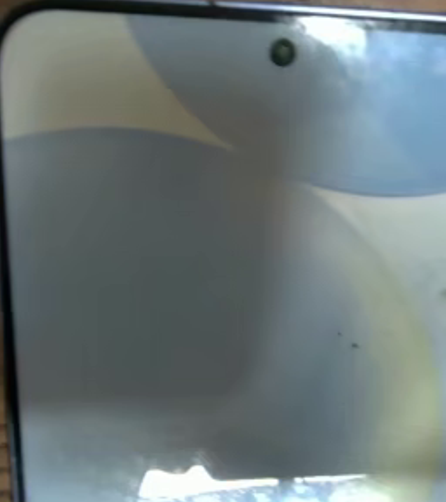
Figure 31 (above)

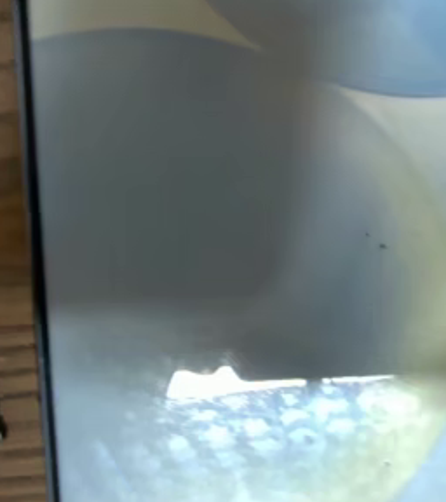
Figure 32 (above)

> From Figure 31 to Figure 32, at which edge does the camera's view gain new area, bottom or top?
Bottom.
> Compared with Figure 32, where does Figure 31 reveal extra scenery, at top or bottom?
Top.
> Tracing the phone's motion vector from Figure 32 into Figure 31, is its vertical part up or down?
Down.
